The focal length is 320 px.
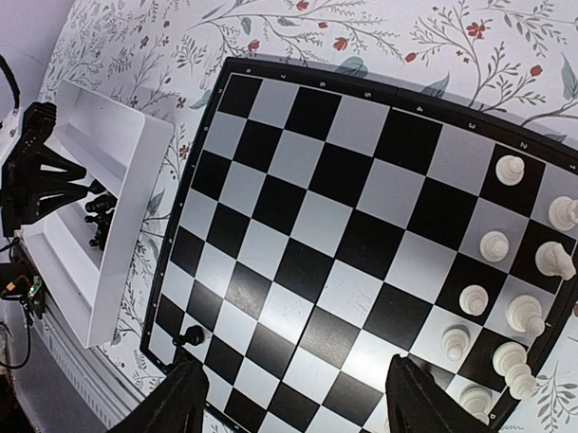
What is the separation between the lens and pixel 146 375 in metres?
0.294

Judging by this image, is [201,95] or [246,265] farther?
[201,95]

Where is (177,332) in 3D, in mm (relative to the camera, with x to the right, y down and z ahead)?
(-92, 97, 248)

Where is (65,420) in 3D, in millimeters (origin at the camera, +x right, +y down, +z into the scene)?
(-416, 381, 419)

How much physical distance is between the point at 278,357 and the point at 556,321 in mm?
173

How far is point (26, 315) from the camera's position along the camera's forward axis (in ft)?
1.607

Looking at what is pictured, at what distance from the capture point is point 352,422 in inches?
6.98

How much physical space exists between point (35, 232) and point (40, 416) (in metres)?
0.484

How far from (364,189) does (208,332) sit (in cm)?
15.6

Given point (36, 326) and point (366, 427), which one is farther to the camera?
point (36, 326)

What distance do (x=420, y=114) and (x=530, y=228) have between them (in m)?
0.088

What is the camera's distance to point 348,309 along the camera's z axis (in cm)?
18.3

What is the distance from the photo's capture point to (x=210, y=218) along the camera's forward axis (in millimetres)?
233

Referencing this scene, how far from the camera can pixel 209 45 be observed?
10.50 inches

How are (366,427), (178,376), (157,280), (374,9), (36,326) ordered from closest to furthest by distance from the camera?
(178,376) < (366,427) < (374,9) < (157,280) < (36,326)

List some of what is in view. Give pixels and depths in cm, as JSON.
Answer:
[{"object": "single black pawn", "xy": [187, 338], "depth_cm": 22.7}, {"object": "board", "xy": [317, 233], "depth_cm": 19.4}]

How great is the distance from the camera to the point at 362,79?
185 mm

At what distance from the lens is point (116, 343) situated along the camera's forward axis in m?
0.320
